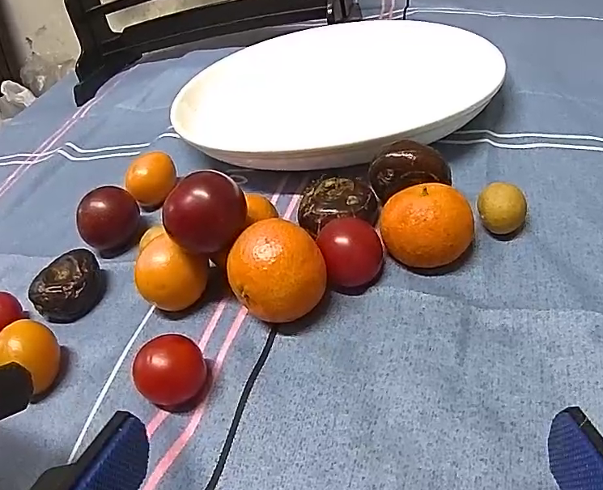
From this vantage point, how far off is point (468, 155) in cm? Just the number.
30
Determine whether point (56, 360) is located at a distance greater than 50cm from the camera.
Nope
What depth would a depth sensor at the camera report for point (454, 355) in cm? Just the number.
19
Find the real distance, not the image one, between point (312, 168) and point (454, 355). (in cm) Just the number.
15
How far is point (513, 331) away from point (56, 360) in cm? Just the number.
22
Can you tell how far point (513, 331) is from the camera in cm? Just the number.
19
What's the distance from my viewpoint to point (138, 194) in cm? Just the number.
33
